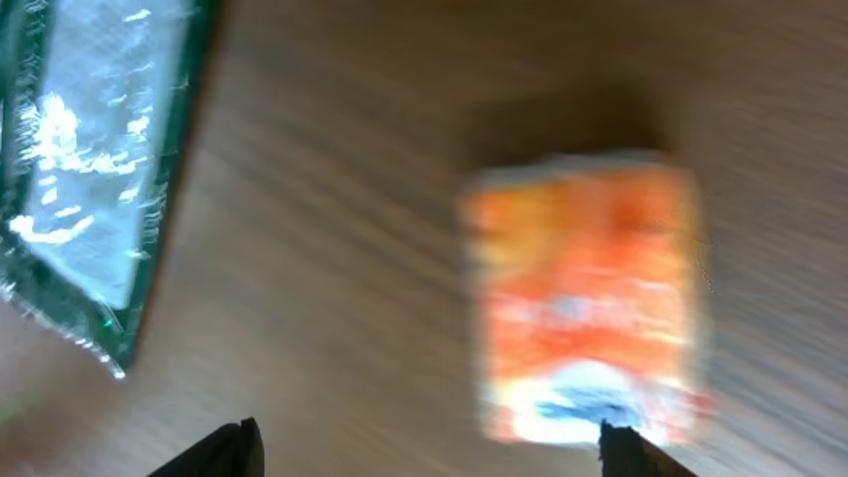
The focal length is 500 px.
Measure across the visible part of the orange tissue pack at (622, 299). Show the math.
Physical size ≈ 6.3 cm
Edges: (477, 313), (704, 292)
Apparent size = √((704 - 477)² + (313 - 292)²) = 228 px
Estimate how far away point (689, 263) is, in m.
0.134
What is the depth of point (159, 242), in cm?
20.1
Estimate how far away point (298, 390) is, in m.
0.201
